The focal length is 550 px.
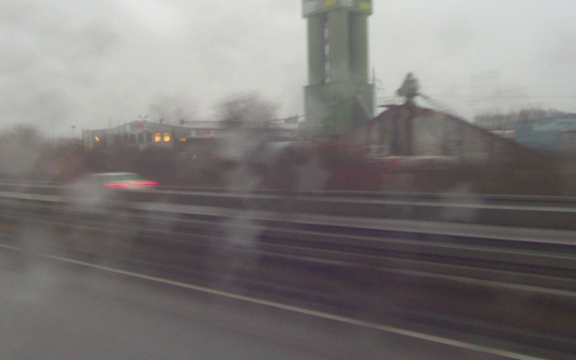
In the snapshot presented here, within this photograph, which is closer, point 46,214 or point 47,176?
point 46,214

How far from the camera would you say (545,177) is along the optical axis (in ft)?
65.6

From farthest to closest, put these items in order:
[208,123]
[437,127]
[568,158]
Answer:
[437,127], [208,123], [568,158]

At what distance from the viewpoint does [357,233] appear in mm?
7348

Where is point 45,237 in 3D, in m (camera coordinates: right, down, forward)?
(-5.17, 1.18, 11.61)

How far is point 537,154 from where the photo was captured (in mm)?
22426

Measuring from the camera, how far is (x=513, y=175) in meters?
20.7

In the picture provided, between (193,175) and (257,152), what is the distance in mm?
4443

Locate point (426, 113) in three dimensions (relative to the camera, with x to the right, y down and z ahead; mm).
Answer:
(18460, -8683, 73496)

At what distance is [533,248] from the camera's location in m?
5.86

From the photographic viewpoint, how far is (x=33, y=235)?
467 inches

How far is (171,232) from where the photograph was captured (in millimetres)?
8977

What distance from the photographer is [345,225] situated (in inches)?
297

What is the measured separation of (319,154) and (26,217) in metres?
19.6

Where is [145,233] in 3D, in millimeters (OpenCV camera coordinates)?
(-2428, 882, 9332)

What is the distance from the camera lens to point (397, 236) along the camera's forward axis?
282 inches

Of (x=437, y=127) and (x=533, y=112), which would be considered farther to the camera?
(x=437, y=127)

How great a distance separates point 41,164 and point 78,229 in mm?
43146

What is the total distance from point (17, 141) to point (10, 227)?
54328 mm

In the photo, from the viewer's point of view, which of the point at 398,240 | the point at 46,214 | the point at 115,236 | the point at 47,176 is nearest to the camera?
the point at 398,240

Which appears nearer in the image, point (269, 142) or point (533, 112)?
point (533, 112)

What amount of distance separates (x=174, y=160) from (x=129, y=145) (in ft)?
26.5

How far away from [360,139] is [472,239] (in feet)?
81.5
